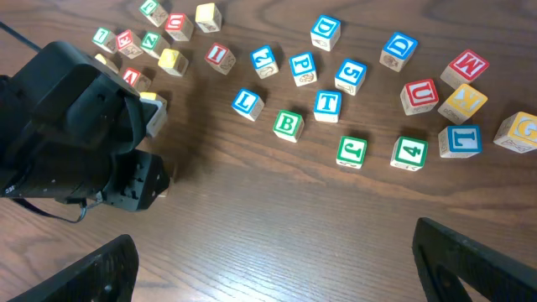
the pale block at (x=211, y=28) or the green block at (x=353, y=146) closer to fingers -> The green block
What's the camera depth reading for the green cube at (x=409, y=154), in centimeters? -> 30.1 cm
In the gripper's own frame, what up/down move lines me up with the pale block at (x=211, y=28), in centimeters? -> Up 6.8 cm
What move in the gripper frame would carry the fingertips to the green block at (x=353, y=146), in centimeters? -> Right 10.1 cm, down 5.8 cm and forward 22.1 cm
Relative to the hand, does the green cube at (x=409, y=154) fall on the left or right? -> Right
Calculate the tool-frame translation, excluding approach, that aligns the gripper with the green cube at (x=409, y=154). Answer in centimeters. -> Right 15.8 cm and down 5.9 cm
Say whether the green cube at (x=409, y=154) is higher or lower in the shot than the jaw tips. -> Higher
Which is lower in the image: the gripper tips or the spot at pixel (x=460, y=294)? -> The spot at pixel (x=460, y=294)
